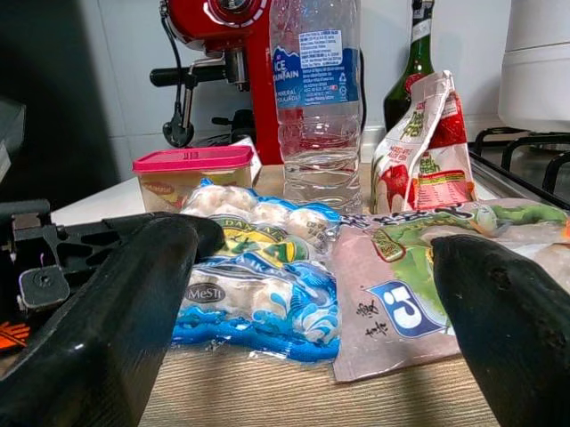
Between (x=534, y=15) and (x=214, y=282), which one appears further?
(x=534, y=15)

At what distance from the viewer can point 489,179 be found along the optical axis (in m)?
0.397

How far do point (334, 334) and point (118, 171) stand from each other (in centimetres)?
65.4

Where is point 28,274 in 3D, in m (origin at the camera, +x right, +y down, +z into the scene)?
(-0.092, 0.024, 0.128)

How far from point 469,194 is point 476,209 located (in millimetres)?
52

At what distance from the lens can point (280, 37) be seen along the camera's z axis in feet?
0.810

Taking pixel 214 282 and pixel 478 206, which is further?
pixel 478 206

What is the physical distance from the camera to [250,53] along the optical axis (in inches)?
18.13

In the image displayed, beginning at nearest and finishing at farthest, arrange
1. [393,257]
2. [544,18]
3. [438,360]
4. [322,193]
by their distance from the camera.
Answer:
[438,360]
[393,257]
[322,193]
[544,18]

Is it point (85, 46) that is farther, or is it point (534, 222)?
point (85, 46)

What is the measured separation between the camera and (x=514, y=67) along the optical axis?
443 mm

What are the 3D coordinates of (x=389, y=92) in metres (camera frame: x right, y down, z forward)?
(0.166, -0.183, 0.572)

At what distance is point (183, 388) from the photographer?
0.146 m

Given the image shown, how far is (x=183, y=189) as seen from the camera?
0.286 meters

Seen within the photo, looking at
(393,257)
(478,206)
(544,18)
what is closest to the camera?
(393,257)

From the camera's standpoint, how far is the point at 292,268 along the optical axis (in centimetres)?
17.4

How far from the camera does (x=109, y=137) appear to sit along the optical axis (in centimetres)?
67.5

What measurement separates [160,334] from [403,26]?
622 millimetres

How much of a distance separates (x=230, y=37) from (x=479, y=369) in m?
0.492

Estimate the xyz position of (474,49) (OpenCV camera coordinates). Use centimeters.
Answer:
(30.1, -25.2, 57.1)

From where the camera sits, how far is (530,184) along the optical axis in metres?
0.332

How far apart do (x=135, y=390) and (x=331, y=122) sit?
0.220m

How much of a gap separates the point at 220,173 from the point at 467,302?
0.731 feet
